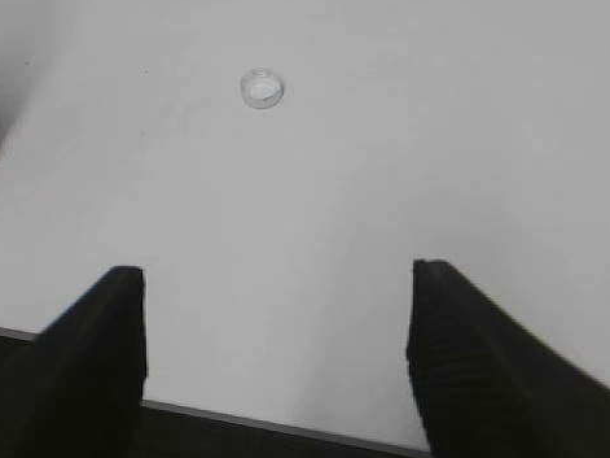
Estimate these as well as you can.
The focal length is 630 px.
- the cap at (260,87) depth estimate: 46.2 centimeters.
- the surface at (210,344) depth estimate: 36.8 centimeters.
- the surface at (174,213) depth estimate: 41.0 centimeters.
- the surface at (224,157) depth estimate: 43.2 centimeters.
